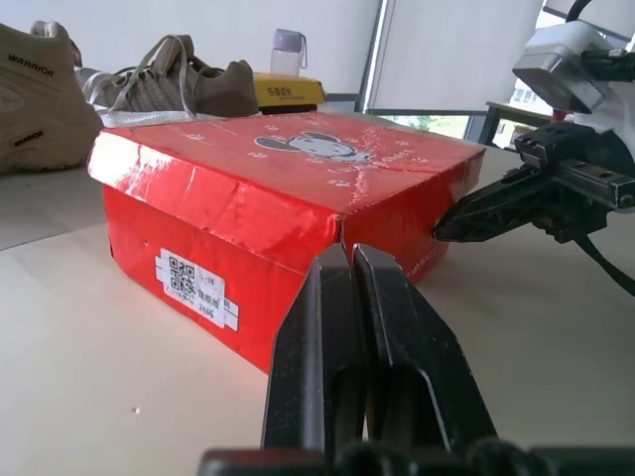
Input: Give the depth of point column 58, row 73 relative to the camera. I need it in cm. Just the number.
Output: 30.5
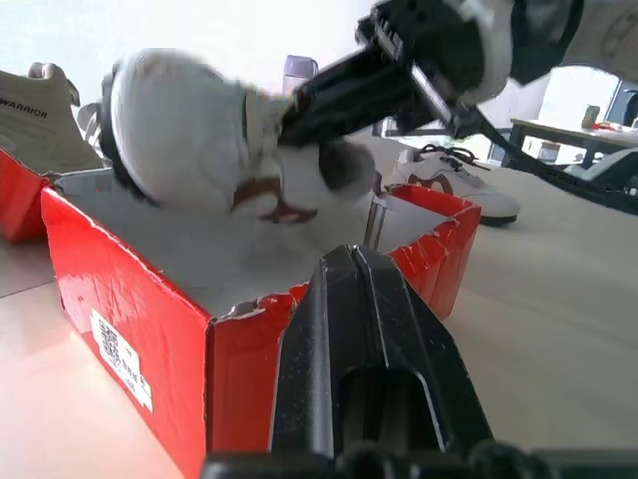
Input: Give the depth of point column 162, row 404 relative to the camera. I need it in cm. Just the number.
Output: 14.3
